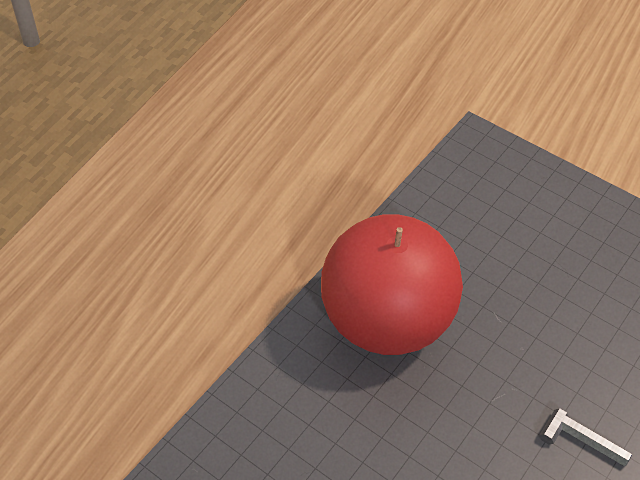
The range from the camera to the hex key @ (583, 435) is 394 mm.
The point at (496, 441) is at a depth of 398 mm.
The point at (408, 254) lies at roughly 386 mm from the camera.
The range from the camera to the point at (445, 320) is 395 mm.
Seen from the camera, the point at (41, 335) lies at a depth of 425 mm.
